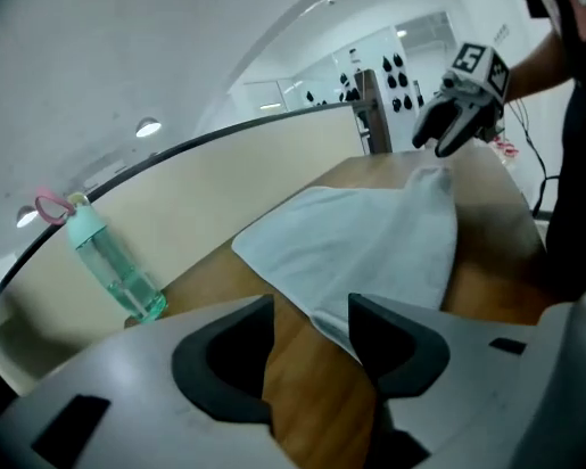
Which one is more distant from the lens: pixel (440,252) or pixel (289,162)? Pixel (289,162) is the more distant one.
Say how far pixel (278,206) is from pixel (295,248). roughly 9.9 in
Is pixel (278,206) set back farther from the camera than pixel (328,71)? No.
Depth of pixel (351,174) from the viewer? It's about 20.6 in away.
